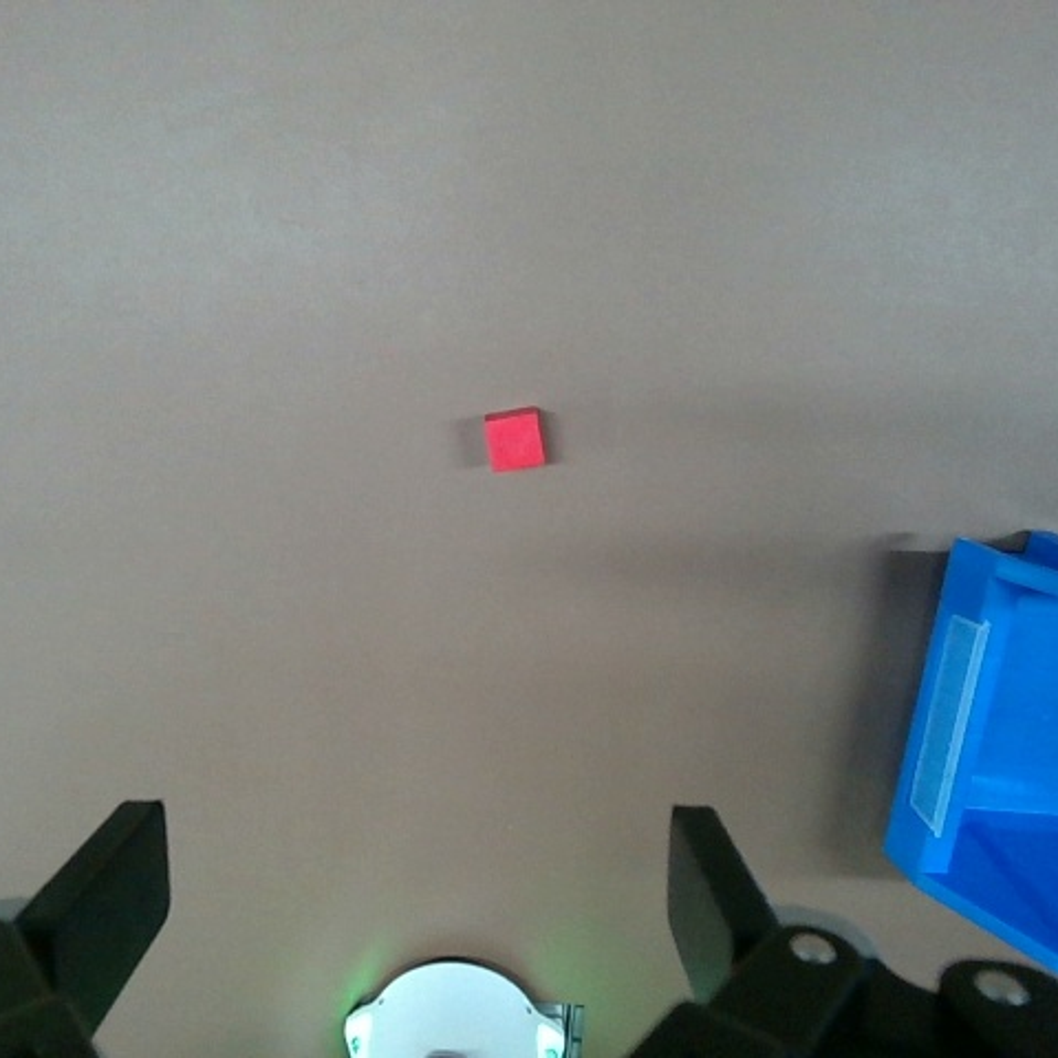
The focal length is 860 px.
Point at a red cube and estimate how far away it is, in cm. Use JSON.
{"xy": [512, 441], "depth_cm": 57.0}
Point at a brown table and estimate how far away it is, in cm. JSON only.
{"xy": [95, 331], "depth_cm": 59.0}
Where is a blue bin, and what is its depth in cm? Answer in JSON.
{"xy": [1030, 772], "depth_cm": 63.4}
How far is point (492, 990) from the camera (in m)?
0.706
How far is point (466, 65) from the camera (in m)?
0.531
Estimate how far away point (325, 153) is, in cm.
55.0
